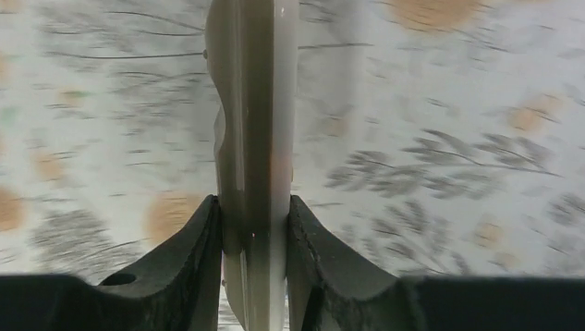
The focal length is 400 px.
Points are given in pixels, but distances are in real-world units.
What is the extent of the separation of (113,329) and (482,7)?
193 mm

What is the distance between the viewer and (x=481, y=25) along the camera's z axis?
7.20 inches

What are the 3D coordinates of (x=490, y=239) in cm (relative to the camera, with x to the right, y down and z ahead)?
(10.2, 3.8, 21.8)

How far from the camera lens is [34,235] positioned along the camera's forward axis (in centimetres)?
21.5

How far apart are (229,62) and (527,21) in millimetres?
152

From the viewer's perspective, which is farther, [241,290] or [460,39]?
[460,39]

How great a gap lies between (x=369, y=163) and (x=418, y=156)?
24 millimetres

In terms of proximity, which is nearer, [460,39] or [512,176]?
[460,39]

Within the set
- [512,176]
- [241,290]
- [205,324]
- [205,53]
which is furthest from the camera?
[512,176]

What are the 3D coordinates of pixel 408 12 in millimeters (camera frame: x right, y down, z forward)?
(51, -68, 180)

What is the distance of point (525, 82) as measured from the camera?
19.2 cm

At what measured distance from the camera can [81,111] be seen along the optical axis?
192 millimetres

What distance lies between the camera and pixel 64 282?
1.29 inches

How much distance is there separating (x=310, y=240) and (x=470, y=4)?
0.141 m

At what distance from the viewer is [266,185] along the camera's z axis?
0.111 meters

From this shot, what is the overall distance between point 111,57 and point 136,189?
0.068 metres

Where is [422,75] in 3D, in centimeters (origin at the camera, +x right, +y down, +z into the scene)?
(6.0, -4.2, 19.0)

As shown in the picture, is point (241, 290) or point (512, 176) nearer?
point (241, 290)

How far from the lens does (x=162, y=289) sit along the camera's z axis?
0.065m

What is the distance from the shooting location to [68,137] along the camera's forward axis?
19.7cm

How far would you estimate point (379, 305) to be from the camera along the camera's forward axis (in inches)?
1.72

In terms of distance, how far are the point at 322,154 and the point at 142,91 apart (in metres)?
0.094

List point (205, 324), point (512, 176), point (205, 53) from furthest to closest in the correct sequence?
point (512, 176) > point (205, 53) > point (205, 324)
